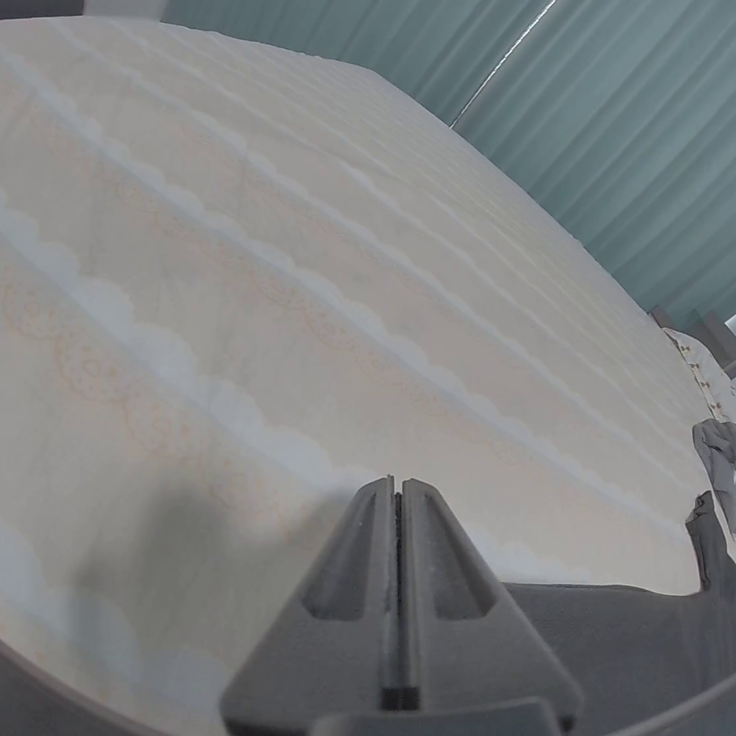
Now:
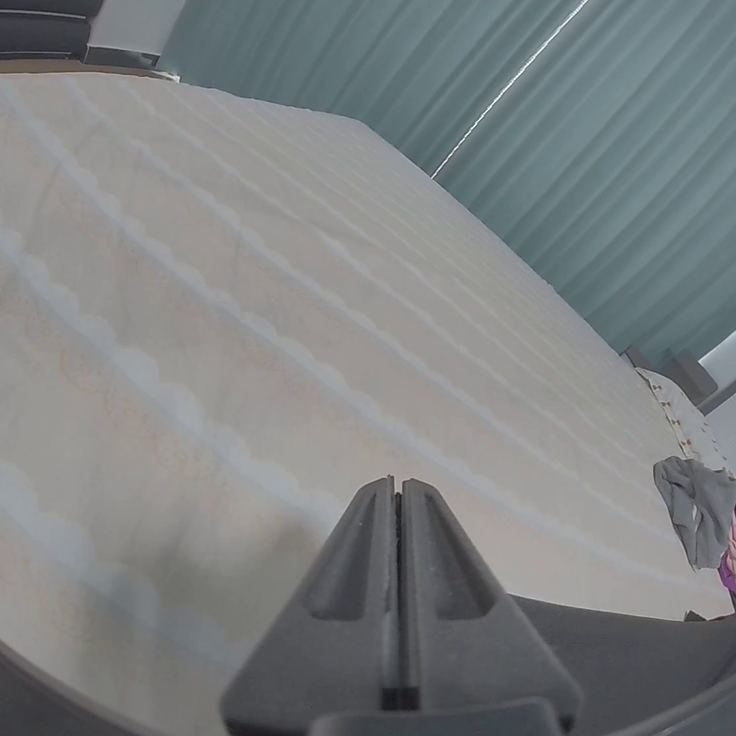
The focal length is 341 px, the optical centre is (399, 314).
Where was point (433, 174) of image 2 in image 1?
[452, 125]
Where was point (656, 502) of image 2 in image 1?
[698, 466]
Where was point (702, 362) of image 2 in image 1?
[728, 324]
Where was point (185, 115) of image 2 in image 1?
[182, 50]
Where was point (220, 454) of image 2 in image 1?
[220, 421]
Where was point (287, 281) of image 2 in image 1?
[305, 209]
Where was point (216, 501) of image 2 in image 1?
[214, 488]
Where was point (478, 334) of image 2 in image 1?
[519, 280]
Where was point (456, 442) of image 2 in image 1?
[512, 399]
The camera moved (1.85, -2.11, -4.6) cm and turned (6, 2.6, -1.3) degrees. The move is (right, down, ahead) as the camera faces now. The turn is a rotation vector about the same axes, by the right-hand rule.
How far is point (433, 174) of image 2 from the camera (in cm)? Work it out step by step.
Match in image 1: (452, 125)
Lens distortion: too large to triangulate
Estimated depth ≈ 137.8 cm
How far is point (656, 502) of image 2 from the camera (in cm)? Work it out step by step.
Match in image 1: (698, 466)
Lens distortion: too large to triangulate
Estimated depth ≈ 44.9 cm
